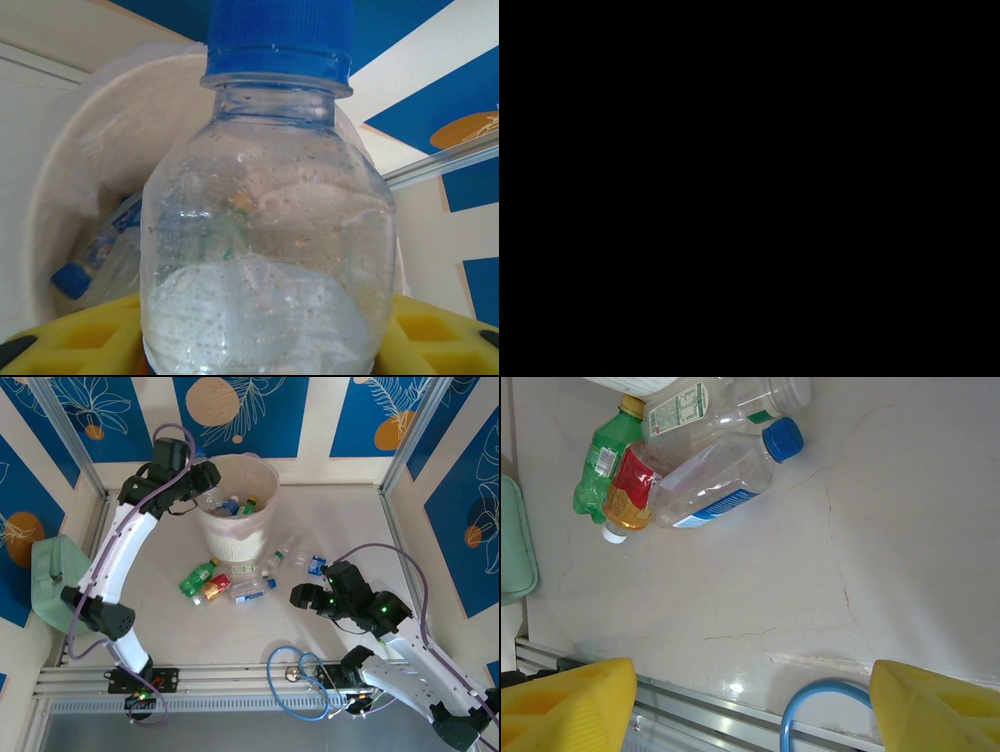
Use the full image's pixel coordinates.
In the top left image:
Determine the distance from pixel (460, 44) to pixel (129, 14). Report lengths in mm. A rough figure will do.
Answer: about 462 millimetres
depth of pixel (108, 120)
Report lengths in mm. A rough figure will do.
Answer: about 193 millimetres
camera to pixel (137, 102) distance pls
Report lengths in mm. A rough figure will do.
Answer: about 205 millimetres
